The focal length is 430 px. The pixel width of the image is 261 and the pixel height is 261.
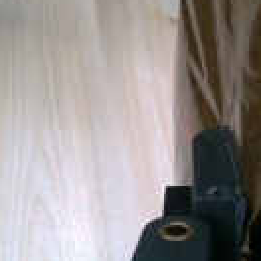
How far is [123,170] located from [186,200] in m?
0.166

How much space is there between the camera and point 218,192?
0.078 metres

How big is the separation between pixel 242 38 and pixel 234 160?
0.025 m

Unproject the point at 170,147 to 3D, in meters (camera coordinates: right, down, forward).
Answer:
(0.025, 0.010, 0.254)

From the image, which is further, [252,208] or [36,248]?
[36,248]

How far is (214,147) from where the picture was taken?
0.305 feet

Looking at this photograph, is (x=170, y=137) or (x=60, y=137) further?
(x=60, y=137)

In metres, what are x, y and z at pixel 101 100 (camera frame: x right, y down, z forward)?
(-0.018, -0.020, 0.288)

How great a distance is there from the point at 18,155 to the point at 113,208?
0.077m

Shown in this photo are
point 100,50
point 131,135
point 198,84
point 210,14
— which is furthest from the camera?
point 100,50

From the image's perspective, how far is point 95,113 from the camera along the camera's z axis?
28.3 cm

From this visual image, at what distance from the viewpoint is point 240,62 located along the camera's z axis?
7.6cm

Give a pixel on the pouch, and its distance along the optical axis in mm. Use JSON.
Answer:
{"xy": [258, 12], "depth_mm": 66}

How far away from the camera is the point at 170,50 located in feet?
0.963

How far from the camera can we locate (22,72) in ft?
1.054

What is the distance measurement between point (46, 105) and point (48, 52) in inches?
1.92

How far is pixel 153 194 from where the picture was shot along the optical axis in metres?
0.241

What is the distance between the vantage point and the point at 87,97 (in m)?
0.292
